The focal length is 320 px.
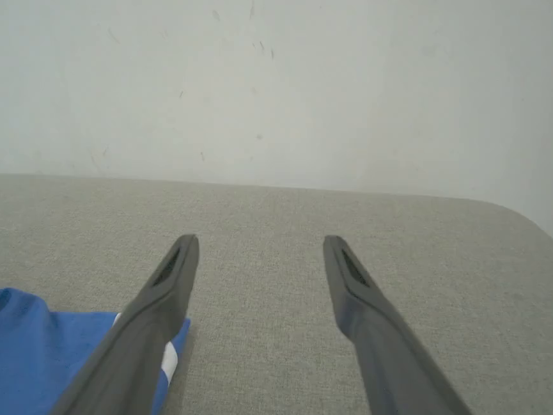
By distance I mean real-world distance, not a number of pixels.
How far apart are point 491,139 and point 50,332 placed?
0.704 m

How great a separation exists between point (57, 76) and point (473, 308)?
782 millimetres

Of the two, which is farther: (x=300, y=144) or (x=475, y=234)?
(x=300, y=144)

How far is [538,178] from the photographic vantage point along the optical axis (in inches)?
24.07

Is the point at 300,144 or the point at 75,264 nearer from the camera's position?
the point at 75,264

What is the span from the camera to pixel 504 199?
2.107ft

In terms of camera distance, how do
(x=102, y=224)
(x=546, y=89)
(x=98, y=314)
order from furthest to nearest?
1. (x=546, y=89)
2. (x=102, y=224)
3. (x=98, y=314)

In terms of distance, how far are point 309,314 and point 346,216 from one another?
184mm

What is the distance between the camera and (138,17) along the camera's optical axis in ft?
1.757

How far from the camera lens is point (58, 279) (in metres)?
0.304

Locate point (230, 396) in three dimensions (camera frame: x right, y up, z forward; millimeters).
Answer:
(-33, -135, 224)

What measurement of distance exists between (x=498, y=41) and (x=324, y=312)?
0.526 m

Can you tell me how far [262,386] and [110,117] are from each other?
2.036ft

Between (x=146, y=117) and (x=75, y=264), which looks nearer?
(x=75, y=264)

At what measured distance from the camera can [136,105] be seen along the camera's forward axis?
62.0cm

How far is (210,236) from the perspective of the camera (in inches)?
14.77

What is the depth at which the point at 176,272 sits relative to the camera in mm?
87

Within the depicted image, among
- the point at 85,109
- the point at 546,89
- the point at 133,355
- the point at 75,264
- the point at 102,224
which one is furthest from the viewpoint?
the point at 85,109

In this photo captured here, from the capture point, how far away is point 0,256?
1.090 ft

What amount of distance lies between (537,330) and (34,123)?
90.9 centimetres

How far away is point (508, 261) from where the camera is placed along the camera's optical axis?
0.363 m

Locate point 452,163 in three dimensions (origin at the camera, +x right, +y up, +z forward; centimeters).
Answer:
(33.7, 8.5, 61.8)

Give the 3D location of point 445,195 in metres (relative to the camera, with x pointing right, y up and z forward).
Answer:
(0.343, 0.023, 0.654)
